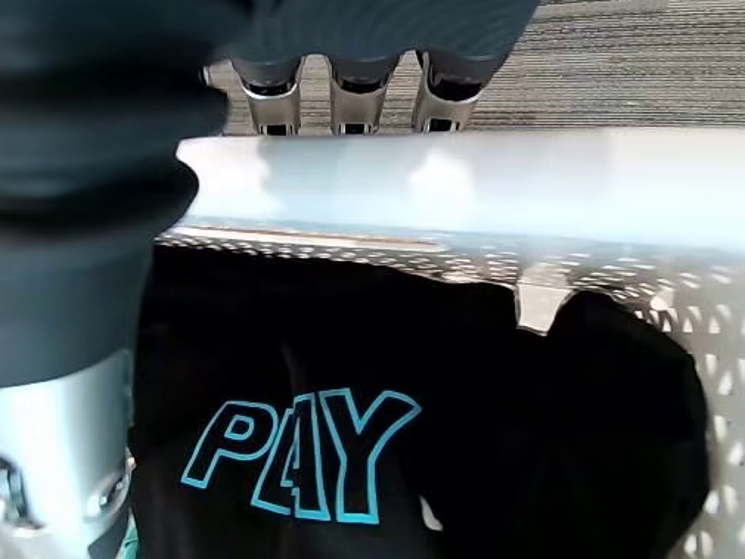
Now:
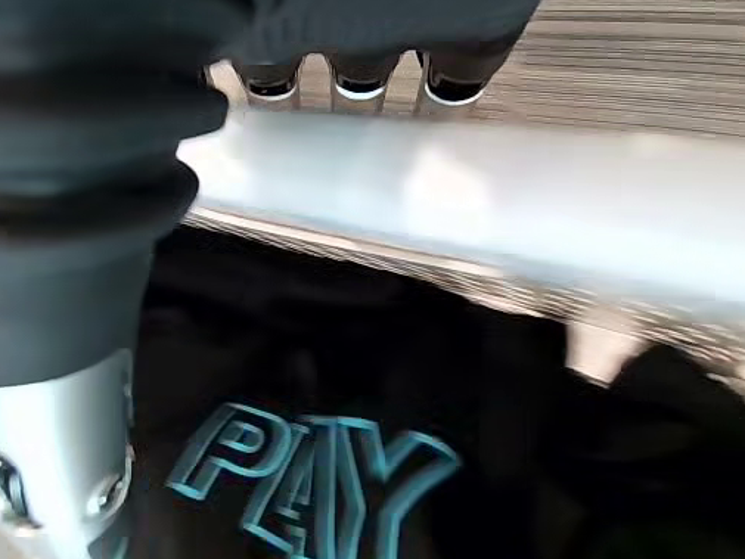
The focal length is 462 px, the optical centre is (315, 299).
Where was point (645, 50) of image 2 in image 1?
[569, 31]
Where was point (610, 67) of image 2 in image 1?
[539, 49]
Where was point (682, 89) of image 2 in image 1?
[606, 63]
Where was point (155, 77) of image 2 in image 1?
on the gripper
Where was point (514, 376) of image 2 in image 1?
[473, 344]
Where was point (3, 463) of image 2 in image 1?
on the gripper
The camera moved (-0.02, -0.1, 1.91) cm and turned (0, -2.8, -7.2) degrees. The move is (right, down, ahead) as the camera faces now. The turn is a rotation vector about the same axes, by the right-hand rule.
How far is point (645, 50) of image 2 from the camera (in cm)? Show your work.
Match in image 1: (569, 31)
Lens distortion: small
Without the rotation = (569, 31) rotated by (0, 2.8, 7.2) degrees = (632, 59)
Shift in x = 632 - 645 = -13 px
Pixels from centre = 632 - 315 = 317 px
Depth = (focal length × move right - pixels from centre × move ahead) / shift = (462 × (-0.02) - 317 × 1.91) / (-13) = (-9.24 - 605.47) / (-13) = -614.71 / (-13) = 47.3 cm
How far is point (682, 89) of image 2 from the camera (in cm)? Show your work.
Match in image 1: (606, 63)
Lens distortion: small
Without the rotation = (606, 63) rotated by (0, 2.8, 7.2) degrees = (667, 96)
Shift in x = 667 - 682 = -15 px
Pixels from centre = 667 - 315 = 352 px
Depth = (focal length × move right - pixels from centre × move ahead) / shift = (462 × (-0.02) - 352 × 1.91) / (-15) = (-9.24 - 672.32) / (-15) = -681.56 / (-15) = 45.4 cm
